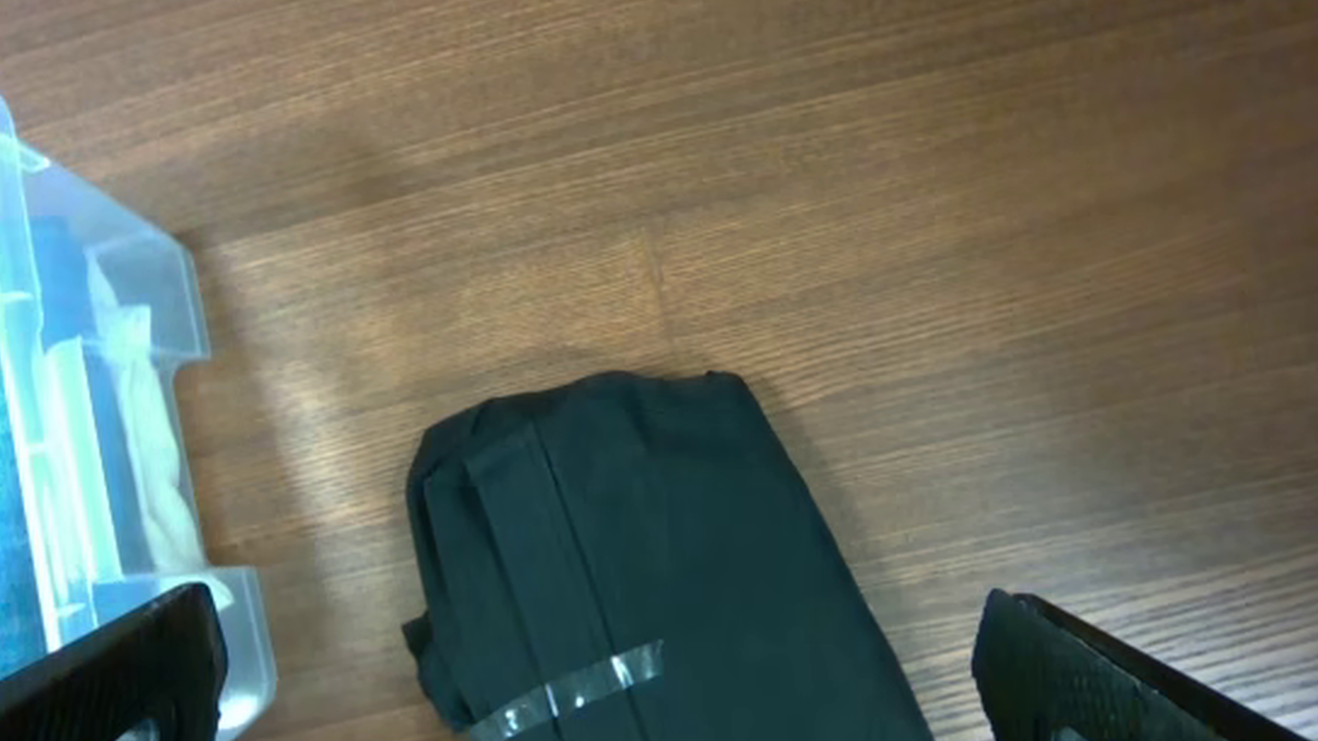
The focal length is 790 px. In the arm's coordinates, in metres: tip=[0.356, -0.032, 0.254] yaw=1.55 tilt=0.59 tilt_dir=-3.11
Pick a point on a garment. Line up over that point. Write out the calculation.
Garment: at (616, 524)
Spot straight below the gripper: (639, 514)
Gap right in the image ≈ -0.010 m
Gap up in the image ≈ -0.003 m
Image right, in the arm's axes = (cos(yaw), sin(yaw)) = (cos(1.55), sin(1.55)) = (0.021, 1.000)
Image up, in the arm's axes = (-sin(yaw), cos(yaw)) = (-1.000, 0.021)
Move = gap right * image right + gap up * image up = -0.010 * (0.021, 1.000) + (-0.003) * (-1.000, 0.021) = (0.003, -0.010) m
Target = tip + move = (0.356, -0.032) + (0.003, -0.010) = (0.359, -0.042) m
Length of the move = sqrt(0.003^2 + (-0.010)^2) = 0.010 m
Already lined up (within 0.02 m)? 0.010 < 0.02, so yes
